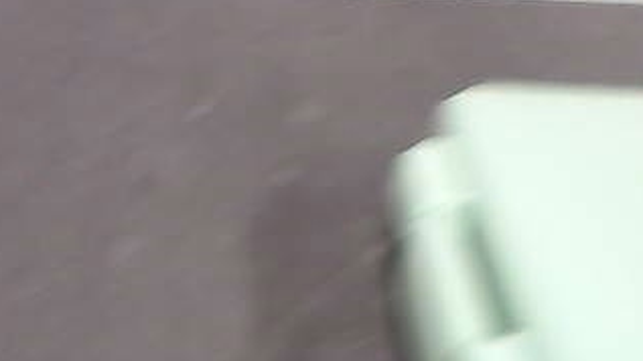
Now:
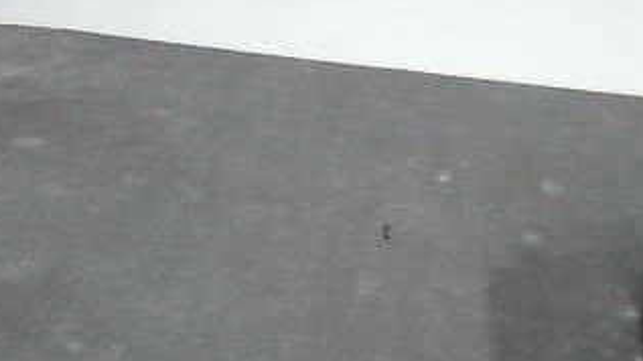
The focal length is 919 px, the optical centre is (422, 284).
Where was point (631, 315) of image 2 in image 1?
[378, 254]
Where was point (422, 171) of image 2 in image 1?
[175, 107]
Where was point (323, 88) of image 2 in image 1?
[68, 7]
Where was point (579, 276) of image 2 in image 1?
[330, 216]
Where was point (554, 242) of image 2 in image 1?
[308, 179]
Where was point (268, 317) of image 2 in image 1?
[30, 297]
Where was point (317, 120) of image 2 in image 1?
[64, 51]
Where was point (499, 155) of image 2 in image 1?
[255, 80]
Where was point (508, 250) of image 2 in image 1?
[264, 194]
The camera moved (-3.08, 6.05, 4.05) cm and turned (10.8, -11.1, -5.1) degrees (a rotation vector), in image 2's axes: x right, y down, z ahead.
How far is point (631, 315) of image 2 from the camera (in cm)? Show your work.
Match in image 1: (378, 254)
Lens distortion: small
With the camera's turn undone = (378, 254) rotated by (-10.8, 11.1, 5.1) degrees = (553, 433)
Parallax in y = 433 - 315 = 118 px
Pixels from centre = 433 - 284 = 149 px
Depth = (focal length * move down - pixels from centre * move ahead) / parallax = (919 * 6.05 - 149 * 4.05) / 118 = (5559.95 - 603.45) / 118 = 4956.5 / 118 = 42.0 cm
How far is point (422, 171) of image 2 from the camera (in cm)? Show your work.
Match in image 1: (175, 107)
Lens distortion: small
With the camera's turn undone = (175, 107) rotated by (-10.8, 11.1, 5.1) degrees = (370, 273)
Parallax in y = 273 - 171 = 102 px
Pixels from centre = 273 - 284 = -11 px
Depth = (focal length * move down - pixels from centre * move ahead) / parallax = (919 * 6.05 - (-11) * 4.05) / 102 = (5559.95 - (-44.55)) / 102 = 5604.5 / 102 = 54.9 cm
